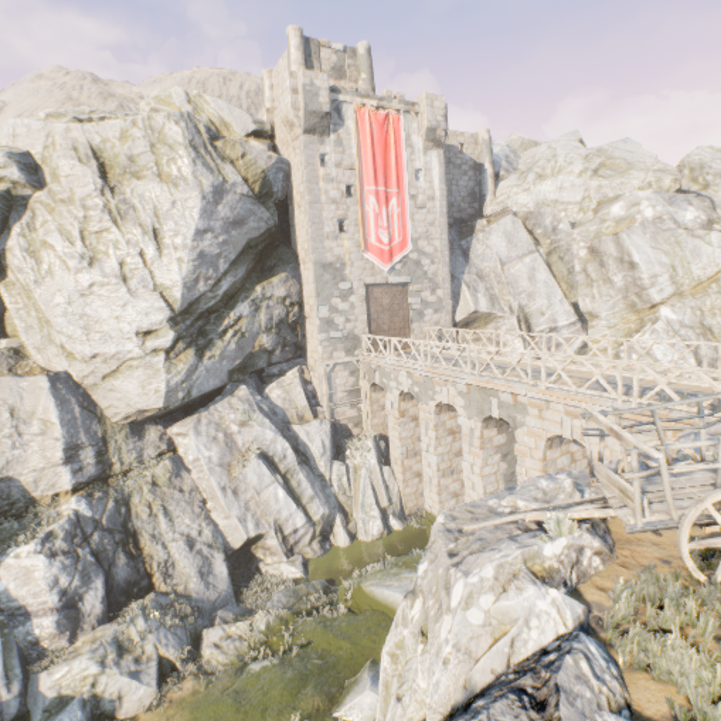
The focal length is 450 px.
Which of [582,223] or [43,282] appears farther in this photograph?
[582,223]

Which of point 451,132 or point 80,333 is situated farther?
point 451,132

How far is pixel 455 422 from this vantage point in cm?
2081

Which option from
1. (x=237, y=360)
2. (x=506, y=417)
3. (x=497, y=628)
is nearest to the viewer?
(x=497, y=628)

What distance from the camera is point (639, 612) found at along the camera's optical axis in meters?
4.83

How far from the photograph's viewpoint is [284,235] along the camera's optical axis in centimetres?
2598

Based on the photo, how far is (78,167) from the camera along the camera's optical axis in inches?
819

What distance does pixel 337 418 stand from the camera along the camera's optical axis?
25.2m

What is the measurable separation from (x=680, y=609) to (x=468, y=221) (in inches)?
1192

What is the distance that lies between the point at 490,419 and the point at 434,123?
18.1 metres

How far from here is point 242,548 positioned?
67.6ft

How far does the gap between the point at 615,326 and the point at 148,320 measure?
86.6 feet

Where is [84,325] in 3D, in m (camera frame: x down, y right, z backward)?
(-1.58, -11.89, -19.99)

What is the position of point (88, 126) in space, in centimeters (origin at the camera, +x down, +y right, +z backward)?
(-1120, -1294, -2165)

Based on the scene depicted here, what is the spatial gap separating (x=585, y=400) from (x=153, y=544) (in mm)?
16893

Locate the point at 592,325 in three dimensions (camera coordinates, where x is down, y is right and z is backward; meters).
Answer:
(-2.34, 15.04, -28.66)

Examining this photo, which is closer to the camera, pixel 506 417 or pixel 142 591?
pixel 506 417

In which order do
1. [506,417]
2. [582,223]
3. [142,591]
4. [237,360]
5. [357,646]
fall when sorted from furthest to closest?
1. [582,223]
2. [237,360]
3. [142,591]
4. [506,417]
5. [357,646]

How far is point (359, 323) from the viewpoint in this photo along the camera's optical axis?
2539 cm

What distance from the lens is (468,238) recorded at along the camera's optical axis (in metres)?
30.7

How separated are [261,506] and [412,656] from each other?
55.3 feet

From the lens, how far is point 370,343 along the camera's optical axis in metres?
24.1

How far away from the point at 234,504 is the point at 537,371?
1401cm
